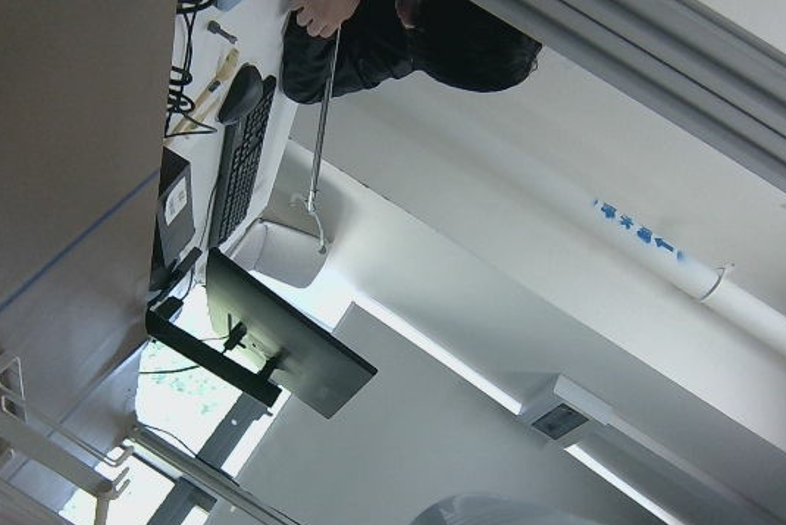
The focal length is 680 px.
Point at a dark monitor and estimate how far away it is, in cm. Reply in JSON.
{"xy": [279, 341], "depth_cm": 115.8}
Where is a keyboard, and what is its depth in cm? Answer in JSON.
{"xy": [244, 137], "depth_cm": 126.2}
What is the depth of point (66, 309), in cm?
76.4
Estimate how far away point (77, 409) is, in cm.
101.4
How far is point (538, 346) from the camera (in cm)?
256.8
